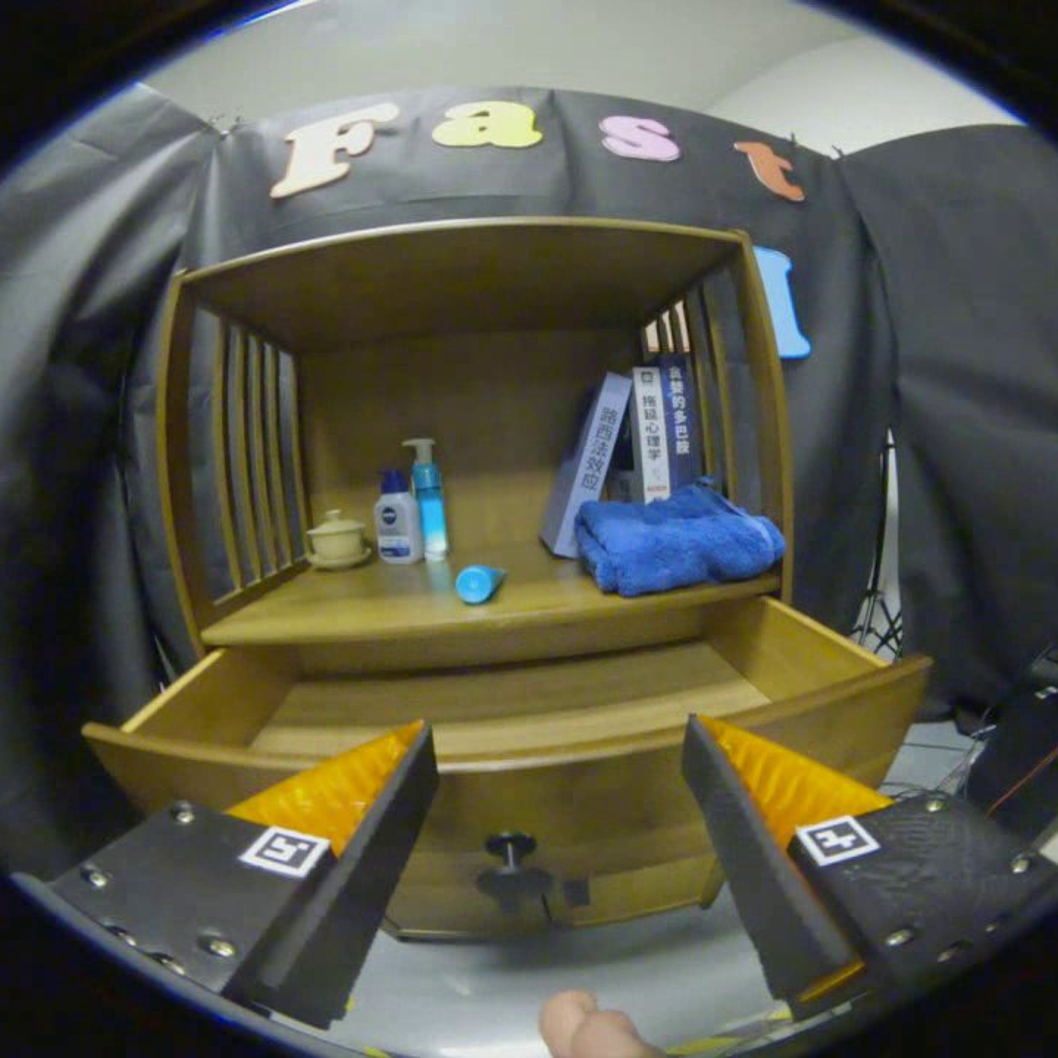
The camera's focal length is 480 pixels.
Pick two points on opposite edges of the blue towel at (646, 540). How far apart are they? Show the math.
Physical size ≈ 18.1 cm
Endpoints: (579, 551), (771, 522)
Size in the image = √((771 - 579)² + (551 - 522)²) = 194 px
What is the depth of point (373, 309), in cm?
52.0
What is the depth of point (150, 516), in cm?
61.0
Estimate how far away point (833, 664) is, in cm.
31.3
